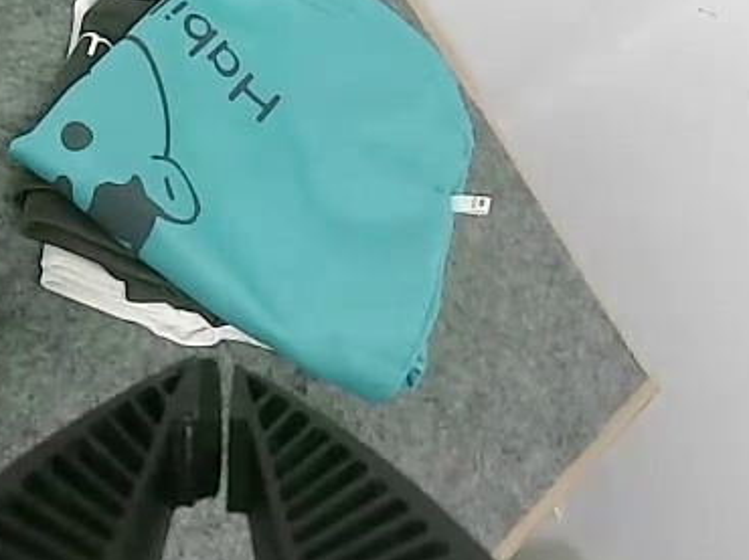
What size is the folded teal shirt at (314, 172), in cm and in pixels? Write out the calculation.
True size ≈ 13.9 cm
Endpoints: (133, 30), (442, 273)
Size in pixels = √((442 - 133)² + (273 - 30)²) = 393 px
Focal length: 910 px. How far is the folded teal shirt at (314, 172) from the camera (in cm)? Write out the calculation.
Distance = focal length · true size / size in pixels = 910 · 13.9 / 393 = 32.2 cm
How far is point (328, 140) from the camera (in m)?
0.333
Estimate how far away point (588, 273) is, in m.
0.534
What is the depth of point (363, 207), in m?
0.327
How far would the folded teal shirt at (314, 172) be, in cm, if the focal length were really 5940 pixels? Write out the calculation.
Distance = focal length · true size / size in pixels = 5940 · 13.9 / 393 = 210.1 cm
